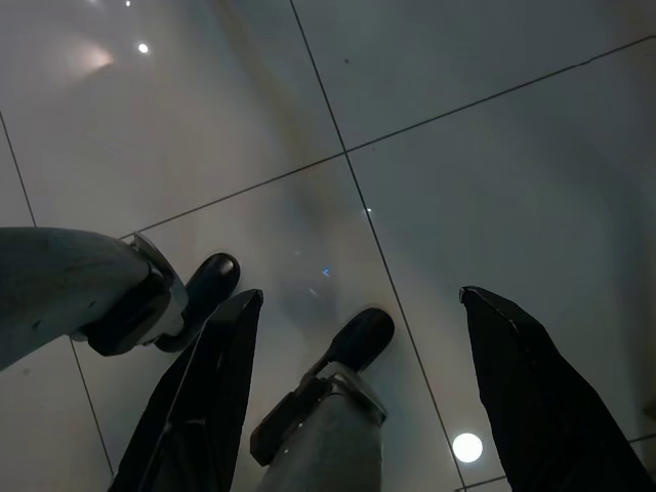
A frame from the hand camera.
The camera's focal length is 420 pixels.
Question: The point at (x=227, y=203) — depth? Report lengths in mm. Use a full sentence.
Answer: The point at (x=227, y=203) sits 706 millimeters from the camera.

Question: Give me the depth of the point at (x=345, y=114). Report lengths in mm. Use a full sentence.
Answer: The camera sees the point at (x=345, y=114) at a depth of 698 millimeters.

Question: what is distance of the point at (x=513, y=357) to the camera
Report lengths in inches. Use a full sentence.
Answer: The point at (x=513, y=357) is at a depth of 3.3 inches.

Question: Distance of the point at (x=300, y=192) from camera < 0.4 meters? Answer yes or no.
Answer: No.

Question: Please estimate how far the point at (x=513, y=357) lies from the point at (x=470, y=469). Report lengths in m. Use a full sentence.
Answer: The 3D distance between the point at (x=513, y=357) and the point at (x=470, y=469) comes to 0.656 meters.

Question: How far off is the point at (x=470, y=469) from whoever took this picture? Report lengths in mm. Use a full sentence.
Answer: From the viewpoint of this photo, the point at (x=470, y=469) is 625 millimeters away.

